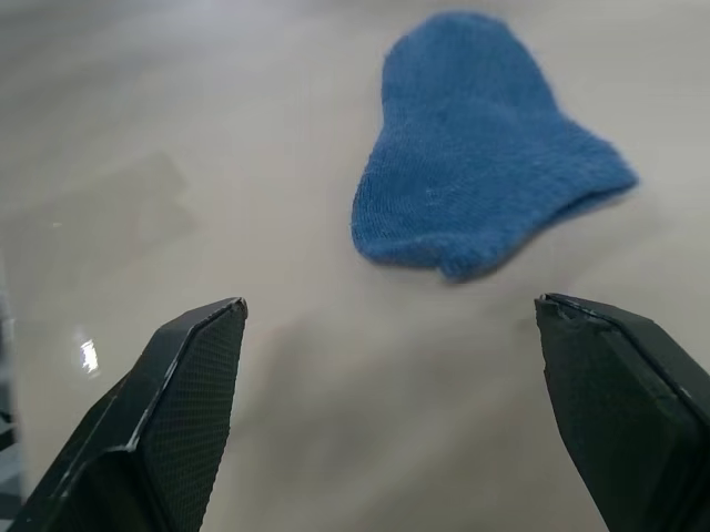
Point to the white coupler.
White coupler not found.
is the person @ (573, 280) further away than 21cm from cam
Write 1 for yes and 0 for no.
Not visible.
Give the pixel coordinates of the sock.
(477, 144)
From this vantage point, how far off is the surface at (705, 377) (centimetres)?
6.3
